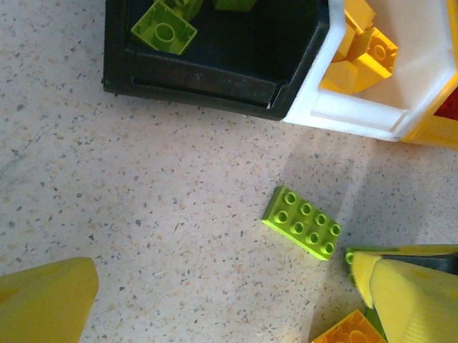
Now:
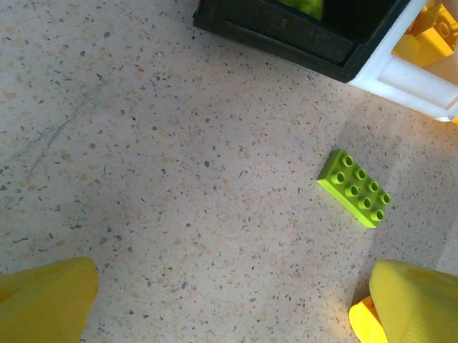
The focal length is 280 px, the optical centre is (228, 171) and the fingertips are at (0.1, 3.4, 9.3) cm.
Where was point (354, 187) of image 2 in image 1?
[299, 224]
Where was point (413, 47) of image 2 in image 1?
[350, 73]
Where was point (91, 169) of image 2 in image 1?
[11, 249]
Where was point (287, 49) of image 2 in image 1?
[208, 99]
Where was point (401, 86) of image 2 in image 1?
[338, 116]
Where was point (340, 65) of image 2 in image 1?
[267, 107]
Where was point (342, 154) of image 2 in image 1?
[285, 192]
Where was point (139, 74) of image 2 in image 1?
[59, 142]
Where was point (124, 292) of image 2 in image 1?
out of view
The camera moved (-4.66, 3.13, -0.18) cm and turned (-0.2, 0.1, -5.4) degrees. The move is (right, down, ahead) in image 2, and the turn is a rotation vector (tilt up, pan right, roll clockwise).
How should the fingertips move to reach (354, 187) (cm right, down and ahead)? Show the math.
Match in image 1: (299, 224)
Lens distortion: small
With the camera's turn undone = (299, 224) rotated by (0.2, -0.1, 5.4) degrees = (293, 229)
Parallax in x = 293 - 354 = -61 px
Pixels from centre = 293 - 228 = 65 px
Depth = (focal length * move right - pixels from centre * move ahead) / parallax = (280 * (-4.66) - 65 * (-0.18)) / (-61) = (-1304.8 - (-11.7)) / (-61) = -1293.1 / (-61) = 21.2 cm
Right of the camera = (x - centre x) * depth / focal length = (354 - 228) * 21.2 / 280 = 9.5 cm
Down from the camera = (y - centre y) * depth / focal length = (187 - 171) * 21.2 / 280 = 1.2 cm
From the fingertips = (right, down, depth) - fingertips = (9.5, 1.2, 21.2) - (0.1, 3.4, 9.3) = (9.4, -2.2, 11.9) cm
Is that point where the fingertips would close? no
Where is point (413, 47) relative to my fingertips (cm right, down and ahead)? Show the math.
Match in image 1: (350, 73)
Lens distortion: small
With the camera's turn undone = (350, 73) rotated by (0.2, -0.1, 5.4) degrees = (358, 84)
Parallax in x = 358 - 413 = -55 px
Pixels from centre = 358 - 228 = 130 px
Depth = (focal length * move right - pixels from centre * move ahead) / parallax = (280 * (-4.66) - 130 * (-0.18)) / (-55) = (-1304.8 - (-23.4)) / (-55) = -1281.4 / (-55) = 23.3 cm
Right of the camera: about 15.6 cm
Down from the camera: about -10.5 cm
From the fingertips = (right, down, depth) - fingertips = (15.6, -10.5, 23.3) - (0.1, 3.4, 9.3) = (15.5, -13.9, 14.0) cm
Is that point where the fingertips would close? no
